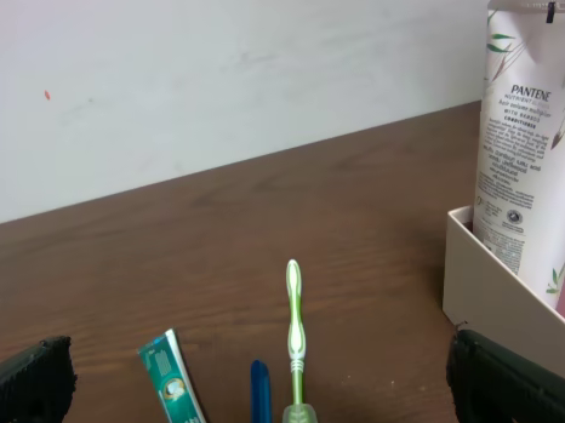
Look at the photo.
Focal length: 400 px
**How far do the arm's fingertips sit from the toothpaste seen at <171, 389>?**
Around 8.3 in to the toothpaste seen at <171, 389>.

